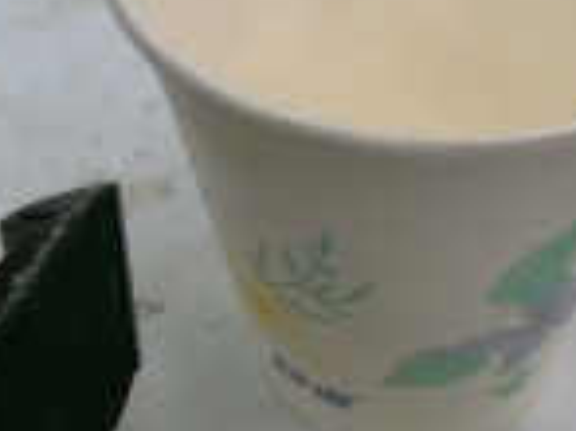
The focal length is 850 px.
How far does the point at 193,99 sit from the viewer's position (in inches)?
3.39

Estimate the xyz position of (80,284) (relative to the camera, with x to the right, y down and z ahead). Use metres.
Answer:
(-0.022, 0.007, 0.092)

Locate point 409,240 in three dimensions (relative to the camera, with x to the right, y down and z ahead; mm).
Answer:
(13, 3, 87)

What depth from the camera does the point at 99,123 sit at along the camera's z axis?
0.20m

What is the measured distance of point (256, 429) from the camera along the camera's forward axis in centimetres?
14.2

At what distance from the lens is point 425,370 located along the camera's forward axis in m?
0.11

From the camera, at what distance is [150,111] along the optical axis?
0.20m

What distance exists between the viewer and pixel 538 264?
0.09 metres

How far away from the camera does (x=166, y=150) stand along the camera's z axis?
18.9cm

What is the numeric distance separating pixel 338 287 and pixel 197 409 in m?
0.06

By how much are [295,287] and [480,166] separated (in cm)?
3.2

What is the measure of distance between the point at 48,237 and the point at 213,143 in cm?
1.9

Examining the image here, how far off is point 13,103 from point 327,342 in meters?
0.12

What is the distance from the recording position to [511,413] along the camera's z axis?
132mm

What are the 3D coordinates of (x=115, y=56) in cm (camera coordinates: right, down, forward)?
(-4.1, -3.8, 21.3)

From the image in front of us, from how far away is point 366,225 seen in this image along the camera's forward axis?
0.282 feet
